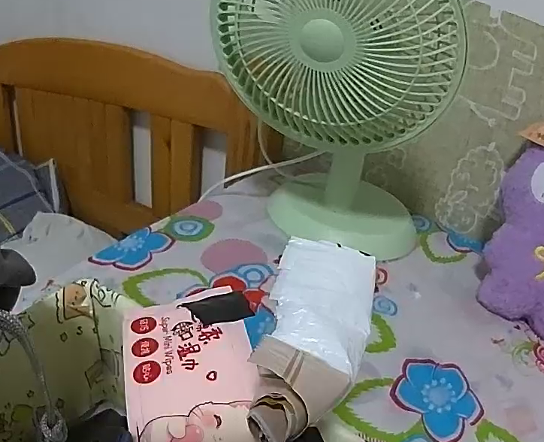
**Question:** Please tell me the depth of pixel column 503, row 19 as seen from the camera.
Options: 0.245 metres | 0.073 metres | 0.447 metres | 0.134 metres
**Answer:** 0.447 metres

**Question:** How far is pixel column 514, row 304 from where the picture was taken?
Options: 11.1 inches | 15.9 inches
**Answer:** 15.9 inches

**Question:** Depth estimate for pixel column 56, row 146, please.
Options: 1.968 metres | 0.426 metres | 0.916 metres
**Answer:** 0.916 metres

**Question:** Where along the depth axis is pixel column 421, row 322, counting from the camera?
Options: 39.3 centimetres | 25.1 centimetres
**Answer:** 39.3 centimetres

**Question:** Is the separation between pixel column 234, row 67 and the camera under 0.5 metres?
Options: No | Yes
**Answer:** Yes

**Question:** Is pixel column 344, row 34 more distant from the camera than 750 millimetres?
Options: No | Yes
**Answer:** No

